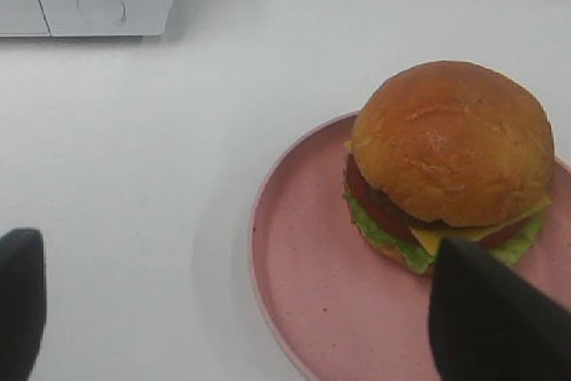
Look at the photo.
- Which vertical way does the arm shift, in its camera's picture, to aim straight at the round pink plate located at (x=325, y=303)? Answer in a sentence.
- The answer is down.
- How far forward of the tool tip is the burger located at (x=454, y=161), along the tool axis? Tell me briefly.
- Around 19.1 cm to go.
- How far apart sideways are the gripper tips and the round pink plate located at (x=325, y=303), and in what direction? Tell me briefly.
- Just about 4.9 cm to the right.
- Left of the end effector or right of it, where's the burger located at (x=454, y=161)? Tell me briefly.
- Right, I think.
